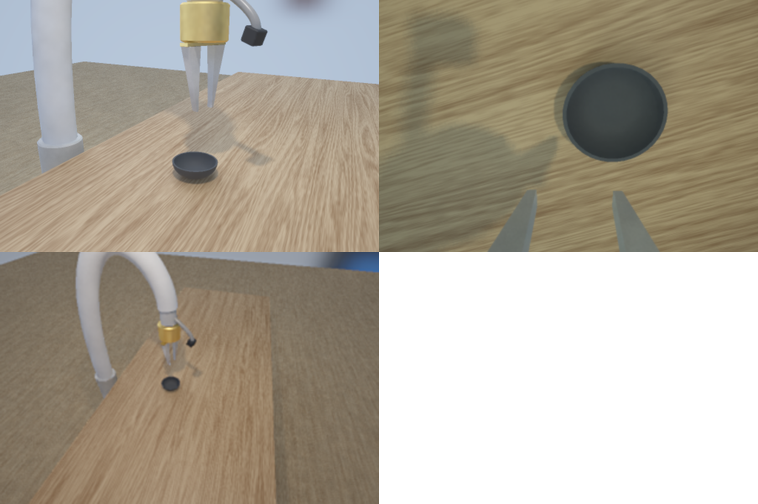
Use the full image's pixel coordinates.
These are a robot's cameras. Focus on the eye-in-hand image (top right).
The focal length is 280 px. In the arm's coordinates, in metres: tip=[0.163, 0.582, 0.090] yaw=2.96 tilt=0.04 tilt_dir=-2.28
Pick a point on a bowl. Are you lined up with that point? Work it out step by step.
Bowl: pixel (614, 112)
Where the gripper would land: (573, 123)
Gap right in the image ~ 0.036 m
Gap up in the image ~ 0.006 m
Image right, in the arm's axes = (cos(yaw), sin(yaw)) = (cos(2.96), sin(2.96)) = (-0.984, 0.181)
Image up, in the arm's axes = (-sin(yaw), cos(yaw)) = (-0.181, -0.984)
Move = gap right * image right + gap up * image up = 0.036 * (-0.984, 0.181) + 0.006 * (-0.181, -0.984) = (-0.037, 0.001) m
Goal = tip + move = (0.163, 0.582) + (-0.037, 0.001) = (0.126, 0.583) m
Distance to move = sqrt((-0.037)**2 + 0.001**2) = 0.037 m
Lined up (within 0.02 m)? 0.037 >= 0.02, so no
